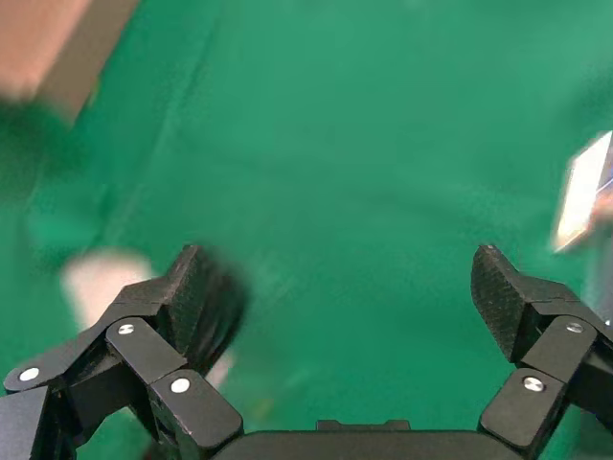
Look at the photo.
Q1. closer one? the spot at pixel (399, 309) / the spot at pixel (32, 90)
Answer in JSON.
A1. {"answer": "spot at pixel (399, 309)"}

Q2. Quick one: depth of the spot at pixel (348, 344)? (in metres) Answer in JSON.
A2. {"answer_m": 0.287}

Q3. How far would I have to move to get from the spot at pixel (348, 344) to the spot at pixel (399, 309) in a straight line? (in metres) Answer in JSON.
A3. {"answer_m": 0.043}

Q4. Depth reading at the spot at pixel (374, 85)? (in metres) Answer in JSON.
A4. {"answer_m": 0.313}

